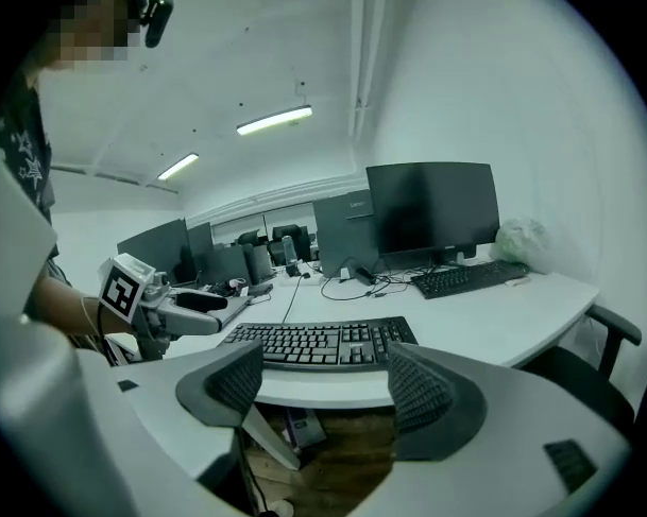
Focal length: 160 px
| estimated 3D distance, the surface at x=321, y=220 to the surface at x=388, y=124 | 2.174 m |
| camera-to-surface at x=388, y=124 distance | 1.862 m |
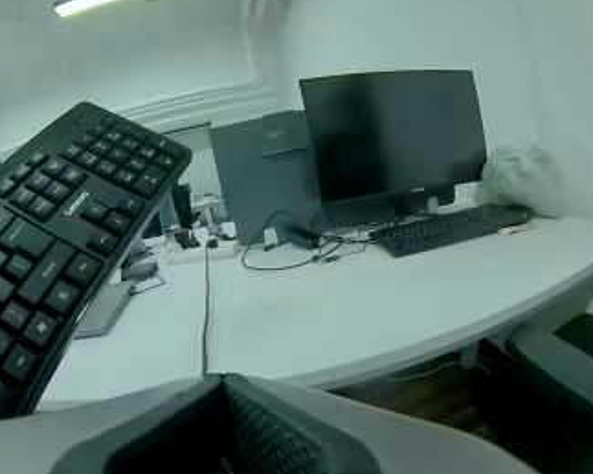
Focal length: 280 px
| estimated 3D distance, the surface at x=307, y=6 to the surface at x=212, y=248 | 2.571 m |
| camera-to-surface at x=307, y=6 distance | 2.178 m |
